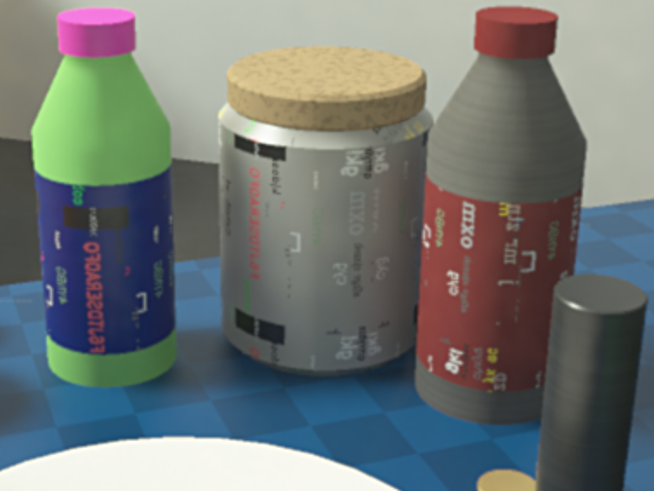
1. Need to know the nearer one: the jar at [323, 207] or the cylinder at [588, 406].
the cylinder
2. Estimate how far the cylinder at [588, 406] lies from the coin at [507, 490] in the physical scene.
6.1 cm
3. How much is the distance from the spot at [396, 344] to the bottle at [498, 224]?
9.0 cm
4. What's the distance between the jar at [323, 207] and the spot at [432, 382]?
8.3 cm
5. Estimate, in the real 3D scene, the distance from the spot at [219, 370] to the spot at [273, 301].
4.2 cm
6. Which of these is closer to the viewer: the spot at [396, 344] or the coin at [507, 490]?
the coin at [507, 490]
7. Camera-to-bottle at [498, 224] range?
44.5 cm
